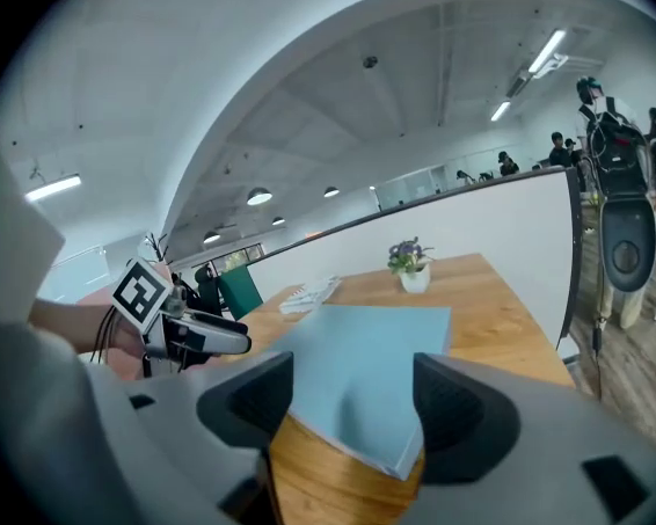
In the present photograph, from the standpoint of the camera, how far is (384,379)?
0.168 metres

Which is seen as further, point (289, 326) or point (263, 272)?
point (263, 272)

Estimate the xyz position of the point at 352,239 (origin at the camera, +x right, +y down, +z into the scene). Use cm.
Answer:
(10.8, -10.2, 75.7)

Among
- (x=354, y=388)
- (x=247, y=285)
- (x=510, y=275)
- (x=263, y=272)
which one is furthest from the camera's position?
(x=247, y=285)

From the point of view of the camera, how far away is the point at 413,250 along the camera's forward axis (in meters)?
0.401

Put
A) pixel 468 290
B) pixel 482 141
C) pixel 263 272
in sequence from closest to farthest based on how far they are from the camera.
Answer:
1. pixel 468 290
2. pixel 263 272
3. pixel 482 141

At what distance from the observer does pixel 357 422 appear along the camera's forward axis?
13.1cm

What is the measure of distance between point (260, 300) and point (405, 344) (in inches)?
50.93

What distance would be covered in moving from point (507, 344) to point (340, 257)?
0.703 m

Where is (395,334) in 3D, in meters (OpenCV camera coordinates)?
(0.099, 0.108, 0.235)

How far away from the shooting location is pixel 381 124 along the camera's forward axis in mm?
4027

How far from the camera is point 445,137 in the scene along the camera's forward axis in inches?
157.54

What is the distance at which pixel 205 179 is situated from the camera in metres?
3.536

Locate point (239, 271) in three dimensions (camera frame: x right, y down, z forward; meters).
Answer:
(-0.712, 0.071, 1.350)

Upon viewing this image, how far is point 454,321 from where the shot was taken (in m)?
0.273

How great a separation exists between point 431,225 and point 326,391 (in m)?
0.624

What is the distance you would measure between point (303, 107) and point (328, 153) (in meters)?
2.300

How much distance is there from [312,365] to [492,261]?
69.9 centimetres

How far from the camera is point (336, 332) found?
1.003ft

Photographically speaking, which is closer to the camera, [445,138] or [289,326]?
[289,326]

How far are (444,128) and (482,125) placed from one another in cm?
123.8

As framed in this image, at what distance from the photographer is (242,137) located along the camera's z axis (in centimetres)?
299.1

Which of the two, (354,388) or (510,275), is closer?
(354,388)
